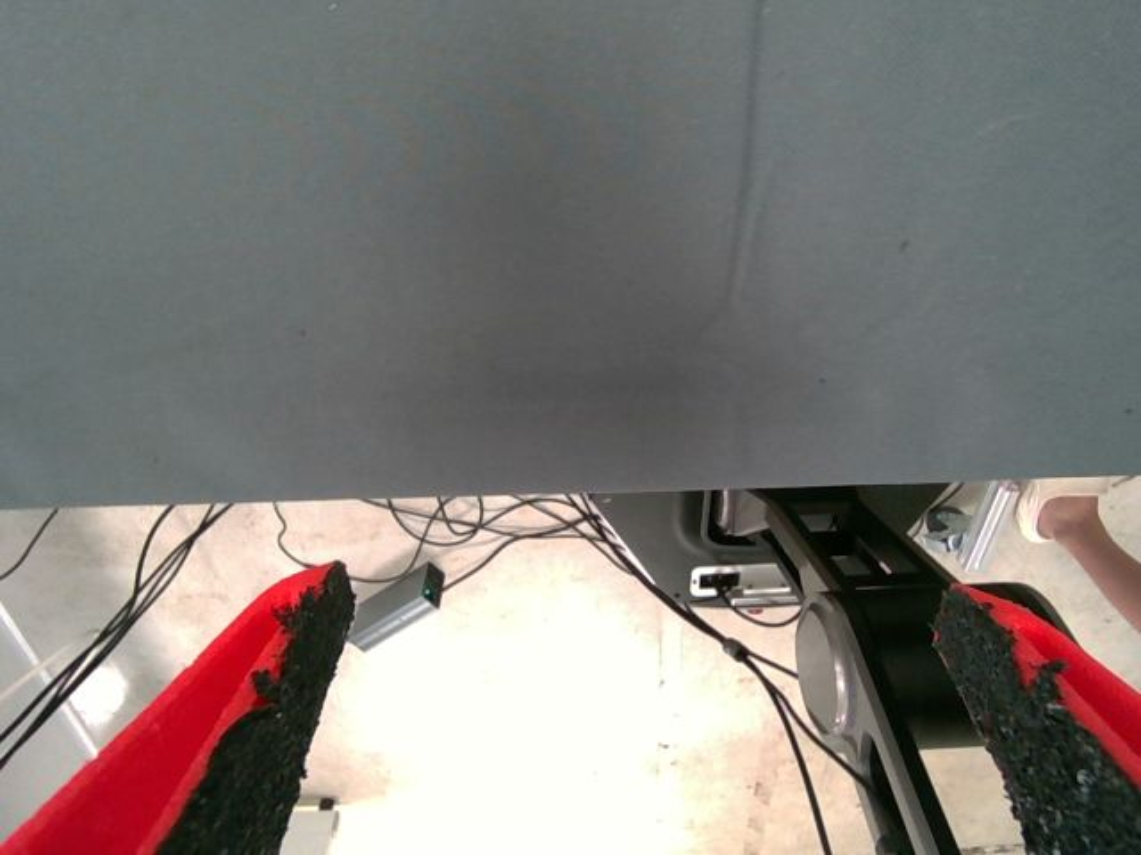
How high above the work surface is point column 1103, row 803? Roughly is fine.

approx. 0.15 meters

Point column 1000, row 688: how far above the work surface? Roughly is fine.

approx. 0.14 meters

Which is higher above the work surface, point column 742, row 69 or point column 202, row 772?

point column 202, row 772

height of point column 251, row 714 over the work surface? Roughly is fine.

approx. 0.14 meters

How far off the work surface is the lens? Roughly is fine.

approx. 0.19 meters

